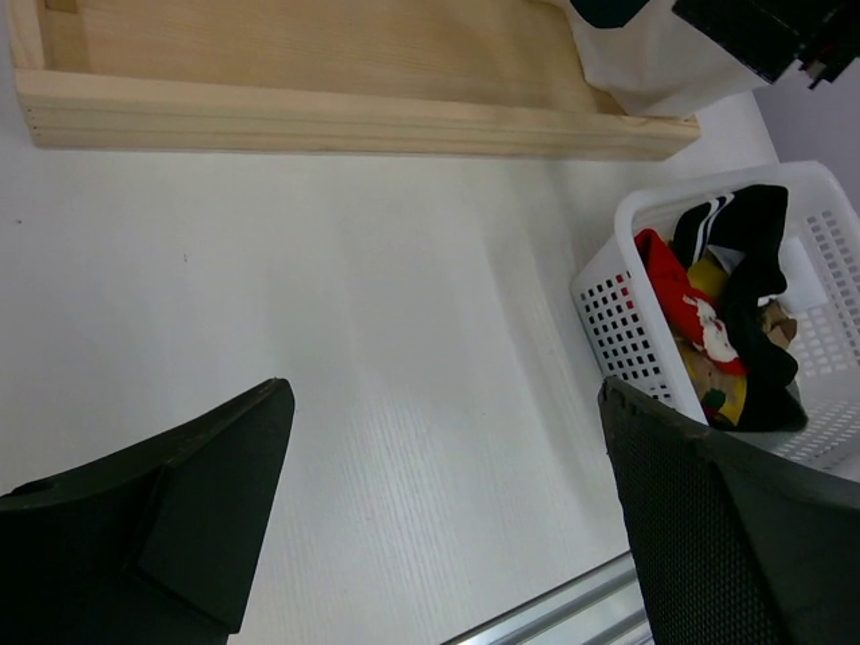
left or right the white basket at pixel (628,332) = right
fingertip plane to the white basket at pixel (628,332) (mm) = 174
